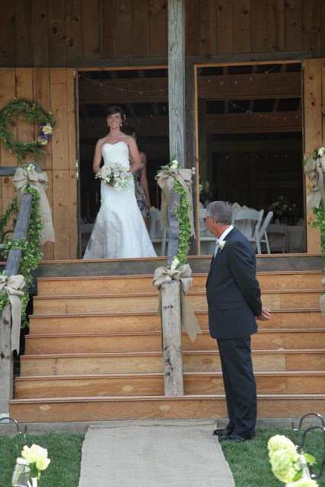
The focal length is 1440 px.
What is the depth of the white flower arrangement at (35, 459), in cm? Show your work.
Edge pixels: (38, 444), (38, 478)
Real size ~ 11.4 cm
Apparent size = 478 - 444 = 34 px
Depth = focal length * real size / apparent size = 1440 * 11.4 / 34 = 482.8 cm
